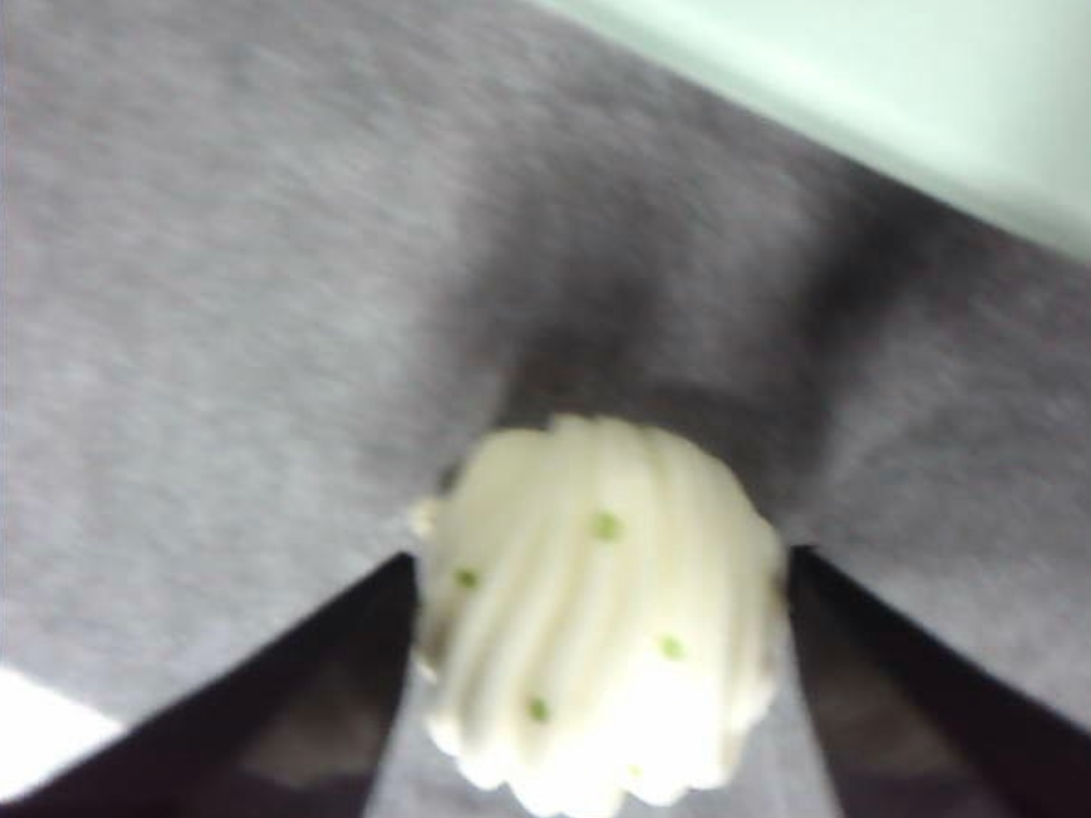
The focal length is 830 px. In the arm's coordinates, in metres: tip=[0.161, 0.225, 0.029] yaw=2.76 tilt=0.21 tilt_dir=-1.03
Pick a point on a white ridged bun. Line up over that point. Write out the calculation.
White ridged bun: at (601, 636)
Spot straight below the gripper: (605, 578)
Error right in the image: about 0.004 m
Error up in the image: about 0.007 m, ignoring height (the point only appears below the landing spot because of the viewpoint)
Image right, in the arm's axes = (cos(yaw), sin(yaw)) = (cos(2.76), sin(2.76)) = (-0.928, 0.372)
Image up, in the arm's axes = (-sin(yaw), cos(yaw)) = (-0.372, -0.928)
Move = error right * image right + error up * image up = 0.004 * (-0.928, 0.372) + 0.007 * (-0.372, -0.928) = (-0.006, -0.005) m
Goal = tip + move = (0.161, 0.225) + (-0.006, -0.005) = (0.155, 0.220) m
Distance to move = sqrt((-0.006)^2 + (-0.005)^2) = 0.008 m
Lined up before moving (within 0.02 m)? 0.008 < 0.02, so yes
